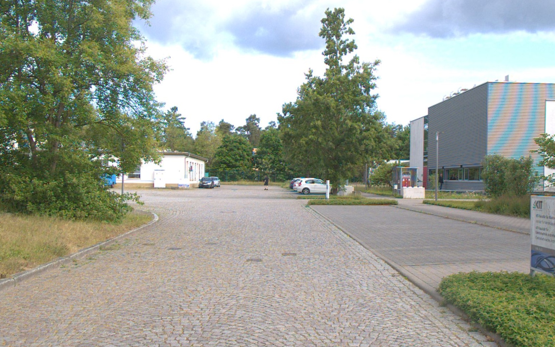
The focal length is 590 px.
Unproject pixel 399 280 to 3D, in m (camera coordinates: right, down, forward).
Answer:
(2.01, 1.68, 9.66)

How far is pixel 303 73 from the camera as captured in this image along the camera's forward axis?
44.7 m

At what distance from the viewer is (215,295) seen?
26.2ft

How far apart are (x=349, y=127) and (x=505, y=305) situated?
3527 cm

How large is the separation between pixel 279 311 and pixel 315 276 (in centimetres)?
273

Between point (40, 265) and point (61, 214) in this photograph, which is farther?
point (61, 214)

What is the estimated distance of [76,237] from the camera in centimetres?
1313

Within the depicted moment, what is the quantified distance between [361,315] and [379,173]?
176 feet

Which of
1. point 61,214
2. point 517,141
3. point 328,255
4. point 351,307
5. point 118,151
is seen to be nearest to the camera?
point 351,307

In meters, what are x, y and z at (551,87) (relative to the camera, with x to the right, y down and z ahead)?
(21.52, -6.41, 46.07)

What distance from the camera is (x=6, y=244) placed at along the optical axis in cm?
1089

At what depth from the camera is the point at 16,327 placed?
20.6 ft

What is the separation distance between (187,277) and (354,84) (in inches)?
1384

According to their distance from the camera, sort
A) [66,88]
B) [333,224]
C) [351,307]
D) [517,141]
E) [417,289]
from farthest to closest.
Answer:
[517,141] → [333,224] → [66,88] → [417,289] → [351,307]

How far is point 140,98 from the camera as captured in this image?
15.5 metres

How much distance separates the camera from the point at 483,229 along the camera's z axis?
58.6 feet

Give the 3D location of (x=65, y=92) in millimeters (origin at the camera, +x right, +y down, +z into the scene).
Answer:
(-5080, -1851, 14181)

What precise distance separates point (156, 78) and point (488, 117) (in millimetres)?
36186

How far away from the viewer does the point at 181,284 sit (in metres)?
8.88

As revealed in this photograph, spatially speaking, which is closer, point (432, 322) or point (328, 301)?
point (432, 322)

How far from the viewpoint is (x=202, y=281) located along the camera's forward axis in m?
9.04

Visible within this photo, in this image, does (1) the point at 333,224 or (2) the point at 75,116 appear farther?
(1) the point at 333,224

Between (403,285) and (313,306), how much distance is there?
2.30 meters
